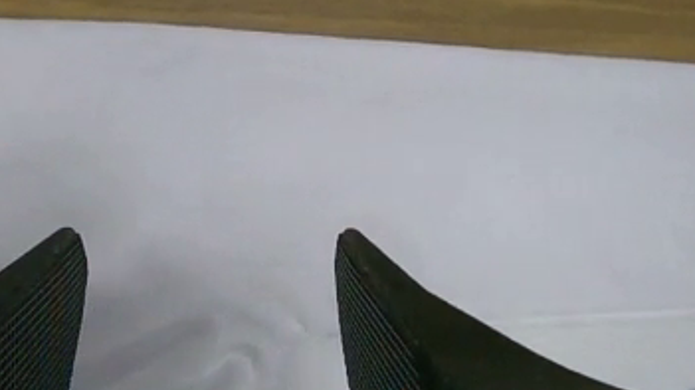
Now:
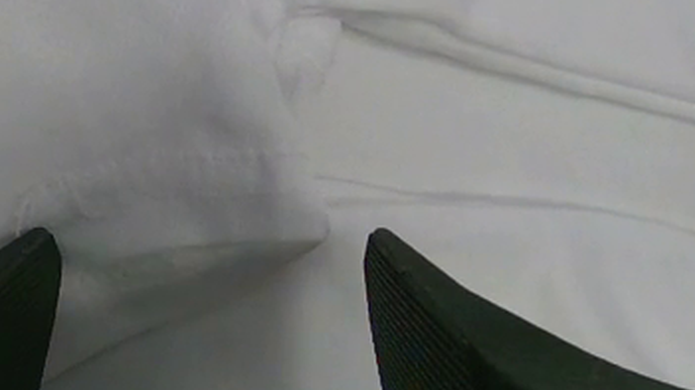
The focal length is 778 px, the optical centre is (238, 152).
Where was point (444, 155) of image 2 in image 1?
hidden
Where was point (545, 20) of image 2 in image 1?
[495, 243]
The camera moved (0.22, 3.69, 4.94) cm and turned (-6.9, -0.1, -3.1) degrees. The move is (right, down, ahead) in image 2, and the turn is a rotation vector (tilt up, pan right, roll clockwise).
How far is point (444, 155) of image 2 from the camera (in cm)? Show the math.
Match in image 1: hidden, so can't triangulate
Estimated depth ≈ 18.7 cm
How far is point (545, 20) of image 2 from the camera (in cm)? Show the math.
Match in image 1: (495, 243)
Lens distortion: small
Corrected for the turn = (495, 243) rotated by (6.9, 0.1, 3.1) degrees = (492, 163)
Disparity in y = 163 - 20 = 143 px
Pixels from centre = 163 - 152 = 11 px
Depth = (focal length · move down - pixels from centre · move ahead) / disparity = (778 · 3.69 - 11 · 4.94) / 143 = (2870.82 - 54.34) / 143 = 2816.48 / 143 = 19.7 cm
